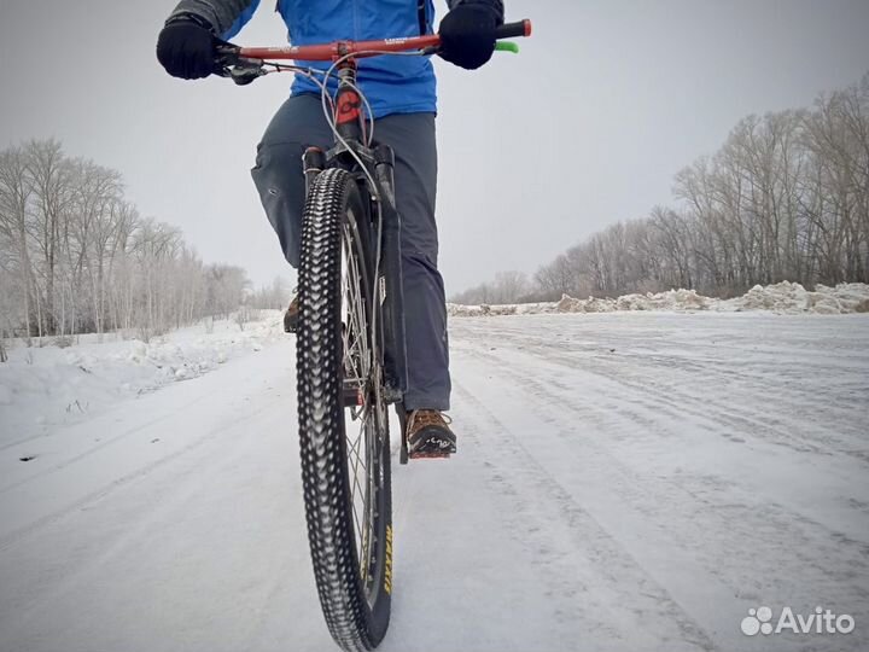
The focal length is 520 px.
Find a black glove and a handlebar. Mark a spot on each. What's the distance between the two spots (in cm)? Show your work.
Black glove: pixel (187, 48), depth ≈ 98.1 cm
Handlebar: pixel (336, 51), depth ≈ 95.7 cm
Offset in the image plane ≈ 28.5 cm
Depth offset = 98.1 − 95.7 = 2.4 cm
Distance = √(offset in the image plane² + depth offset²) = √(28.5² + 2.4²) = 28.6 cm
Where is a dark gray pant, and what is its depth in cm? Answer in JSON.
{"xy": [413, 214], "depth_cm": 122.4}
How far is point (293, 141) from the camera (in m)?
1.13
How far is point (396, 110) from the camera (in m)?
1.26
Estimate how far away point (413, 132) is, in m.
1.26
